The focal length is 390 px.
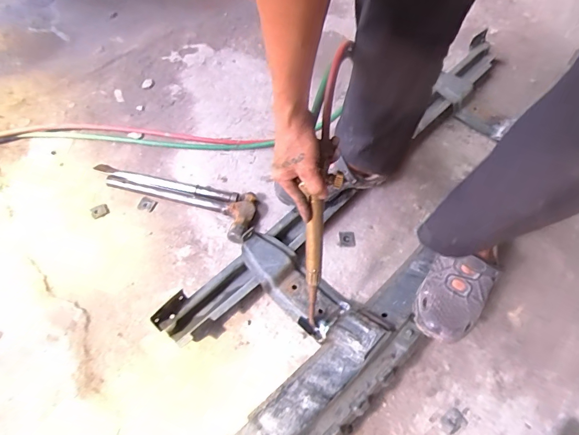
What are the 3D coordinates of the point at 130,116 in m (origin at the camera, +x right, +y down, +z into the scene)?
(-0.421, -0.266, 1.023)

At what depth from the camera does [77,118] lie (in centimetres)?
100.7

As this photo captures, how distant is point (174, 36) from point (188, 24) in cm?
6.5

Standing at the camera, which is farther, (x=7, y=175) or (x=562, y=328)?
(x=7, y=175)

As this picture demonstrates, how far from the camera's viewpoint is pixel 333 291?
2.528 ft

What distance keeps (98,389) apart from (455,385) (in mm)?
647

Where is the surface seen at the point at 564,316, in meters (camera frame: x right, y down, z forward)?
(0.545, 0.197, 0.768)

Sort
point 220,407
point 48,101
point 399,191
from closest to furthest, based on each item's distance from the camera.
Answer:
point 220,407 → point 399,191 → point 48,101

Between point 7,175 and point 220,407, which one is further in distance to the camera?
point 7,175

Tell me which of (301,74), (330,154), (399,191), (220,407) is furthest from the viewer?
(399,191)

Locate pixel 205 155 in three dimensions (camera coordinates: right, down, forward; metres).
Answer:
(-0.206, -0.152, 0.947)

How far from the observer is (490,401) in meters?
0.690

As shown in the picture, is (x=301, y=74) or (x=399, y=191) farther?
(x=399, y=191)

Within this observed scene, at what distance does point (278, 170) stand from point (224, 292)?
0.341 metres

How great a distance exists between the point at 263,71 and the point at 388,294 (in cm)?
73.5

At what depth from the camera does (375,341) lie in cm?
65.0

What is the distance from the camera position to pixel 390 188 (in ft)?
2.998

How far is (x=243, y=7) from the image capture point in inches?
53.68

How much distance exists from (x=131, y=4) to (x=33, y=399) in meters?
1.145

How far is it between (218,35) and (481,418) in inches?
48.31

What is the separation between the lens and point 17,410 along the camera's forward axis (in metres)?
0.664

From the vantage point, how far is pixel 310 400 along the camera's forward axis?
60.7 cm

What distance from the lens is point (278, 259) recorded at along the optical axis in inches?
30.30
